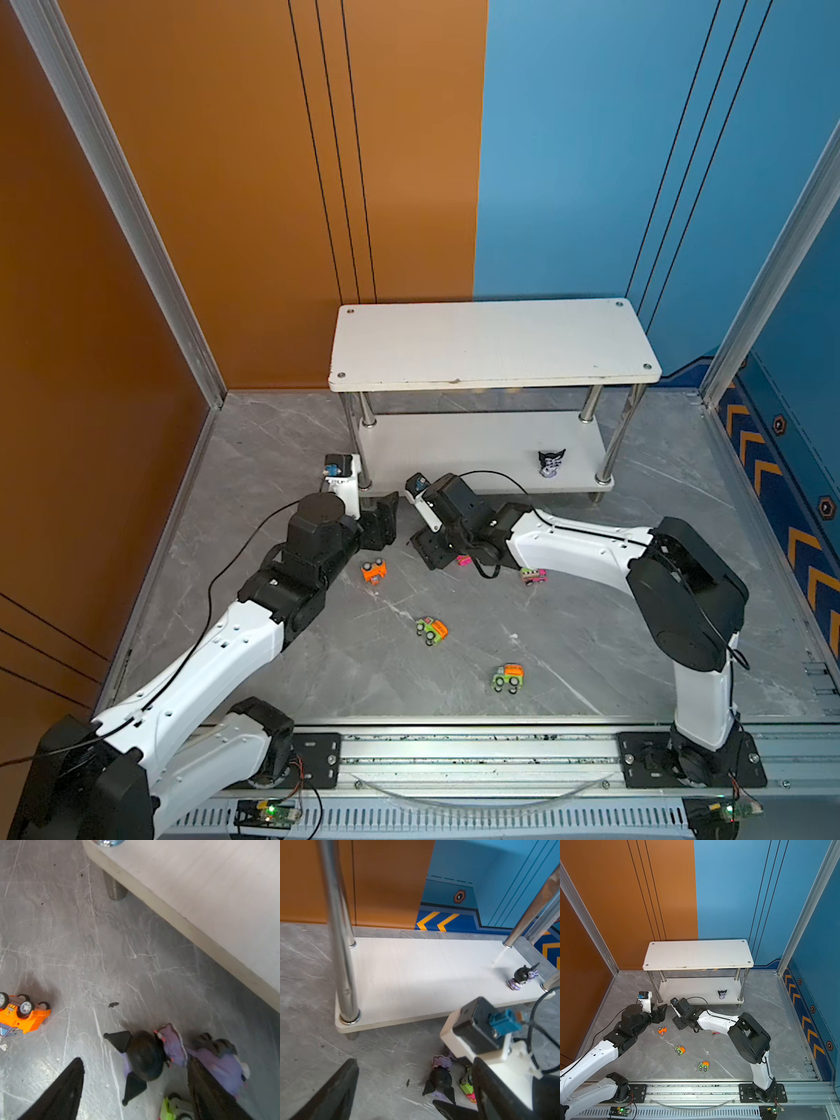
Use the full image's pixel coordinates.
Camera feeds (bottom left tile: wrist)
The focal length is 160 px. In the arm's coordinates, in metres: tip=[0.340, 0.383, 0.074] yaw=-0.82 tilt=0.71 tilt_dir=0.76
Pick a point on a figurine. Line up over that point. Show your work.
Figurine: pixel (144, 1058)
Going straight down, the gripper lands at: (133, 1054)
Offset right in the image ≈ 0.009 m
Offset up in the image ≈ -0.003 m
Image right, in the arm's axes = (cos(yaw), sin(yaw)) = (cos(-0.82), sin(-0.82)) = (0.682, -0.731)
Image up, in the arm's axes = (-sin(yaw), cos(yaw)) = (0.731, 0.682)
Move = offset right * image right + offset up * image up = 0.009 * (0.682, -0.731) + (-0.003) * (0.731, 0.682) = (0.004, -0.009) m
New position = tip + move = (0.340, 0.383) + (0.004, -0.009) = (0.344, 0.374) m
Length of the move = sqrt(0.004^2 + (-0.009)^2) = 0.010 m
Already lined up (within 0.02 m)? 0.010 < 0.02, so yes
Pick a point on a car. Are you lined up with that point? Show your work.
Car: pixel (15, 1013)
Going straight down, the gripper lands at: (133, 1054)
Offset right in the image ≈ -0.097 m
Offset up in the image ≈ 0.031 m
Image right, in the arm's axes = (cos(yaw), sin(yaw)) = (cos(-0.82), sin(-0.82)) = (0.682, -0.731)
Image up, in the arm's axes = (-sin(yaw), cos(yaw)) = (0.731, 0.682)
Move = offset right * image right + offset up * image up = -0.097 * (0.682, -0.731) + 0.031 * (0.731, 0.682) = (-0.043, 0.092) m
New position = tip + move = (0.340, 0.383) + (-0.043, 0.092) = (0.297, 0.475) m
Length of the move = sqrt((-0.043)^2 + 0.092^2) = 0.102 m
Lined up (within 0.02 m)? 0.102 >= 0.02, so no
